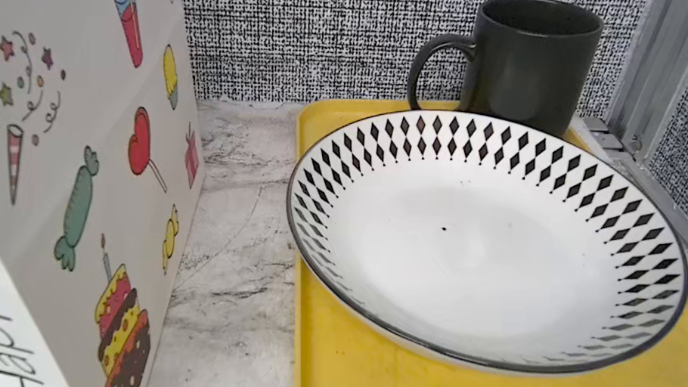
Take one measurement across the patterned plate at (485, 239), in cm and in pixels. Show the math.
Actual size ≈ 19.7 cm
Edges: (289, 184), (683, 303)
Size in the image = √((683 - 289)² + (303 - 184)²) = 412 px
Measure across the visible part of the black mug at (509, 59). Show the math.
Actual size ≈ 11.1 cm
Edges: (424, 43), (588, 74)
Size in the image = √((588 - 424)² + (74 - 43)²) = 167 px
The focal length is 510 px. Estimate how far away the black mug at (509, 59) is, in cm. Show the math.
Depth = focal length × actual size / size in the image = 510 × 11.1 / 167 = 33.9 cm
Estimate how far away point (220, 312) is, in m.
0.269
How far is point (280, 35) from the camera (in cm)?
42.3
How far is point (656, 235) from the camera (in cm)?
26.9
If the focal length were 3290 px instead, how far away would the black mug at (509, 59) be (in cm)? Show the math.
Depth = focal length × actual size / size in the image = 3290 × 11.1 / 167 = 218.7 cm
